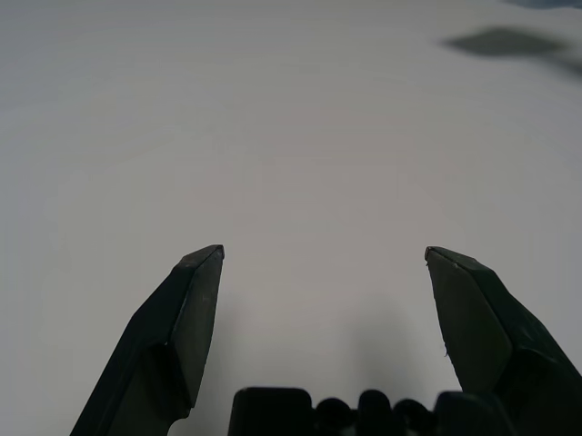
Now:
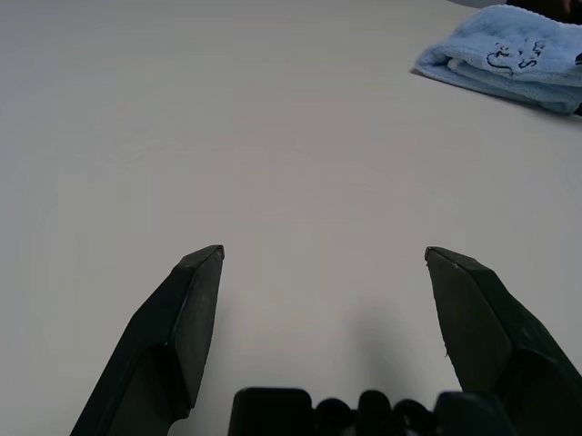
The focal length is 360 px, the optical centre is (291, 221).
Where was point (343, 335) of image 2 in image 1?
[374, 333]
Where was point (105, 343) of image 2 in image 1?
hidden
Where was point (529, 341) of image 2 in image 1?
on the gripper
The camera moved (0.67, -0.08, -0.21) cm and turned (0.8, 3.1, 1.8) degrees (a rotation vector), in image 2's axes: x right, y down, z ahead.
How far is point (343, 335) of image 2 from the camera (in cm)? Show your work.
In image 1: (374, 333)
Lens distortion: small
Without the rotation = (374, 333) rotated by (-0.8, -3.1, -1.8) degrees = (358, 335)
Parallax in x = 358 − 343 = 15 px
Pixels from centre = 358 − 291 = 67 px
Depth = (focal length × move right − pixels from centre × move ahead) ÷ parallax = (360 × 0.67 − 67 × (-0.21)) ÷ 15 = (241.2 − (-14.07)) ÷ 15 = 255.27 ÷ 15 = 17.0 cm
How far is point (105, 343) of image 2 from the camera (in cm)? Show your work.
In image 1: hidden, so can't triangulate
Depth by eye ≈ 15.6 cm
